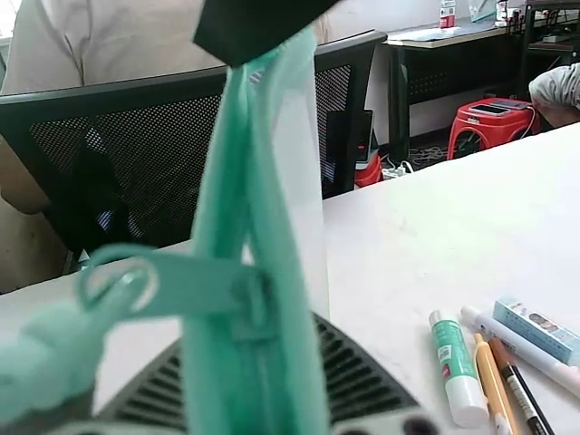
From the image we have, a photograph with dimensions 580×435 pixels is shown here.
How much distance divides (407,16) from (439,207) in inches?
84.98

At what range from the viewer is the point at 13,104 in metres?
0.454

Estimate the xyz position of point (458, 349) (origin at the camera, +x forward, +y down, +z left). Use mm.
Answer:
(266, 84, -108)

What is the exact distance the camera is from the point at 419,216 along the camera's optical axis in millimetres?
458

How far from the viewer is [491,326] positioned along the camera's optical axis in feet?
0.978

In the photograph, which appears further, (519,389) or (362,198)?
(362,198)

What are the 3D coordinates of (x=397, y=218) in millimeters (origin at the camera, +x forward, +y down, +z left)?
(461, -1, -120)

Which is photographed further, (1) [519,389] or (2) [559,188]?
(2) [559,188]

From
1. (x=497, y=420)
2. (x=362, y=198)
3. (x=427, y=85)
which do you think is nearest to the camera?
(x=497, y=420)

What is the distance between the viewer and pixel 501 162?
0.530m

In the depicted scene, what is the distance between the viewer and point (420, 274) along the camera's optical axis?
371 mm

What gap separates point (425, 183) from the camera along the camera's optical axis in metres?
0.521

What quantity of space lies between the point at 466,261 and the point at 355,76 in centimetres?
33.6

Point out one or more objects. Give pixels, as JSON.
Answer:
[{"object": "teal pouch", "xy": [258, 181]}]

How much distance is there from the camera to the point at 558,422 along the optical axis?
0.234m

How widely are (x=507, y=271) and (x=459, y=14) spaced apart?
7.852 ft

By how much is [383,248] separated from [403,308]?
0.090 m

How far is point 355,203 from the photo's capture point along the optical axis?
20.10 inches
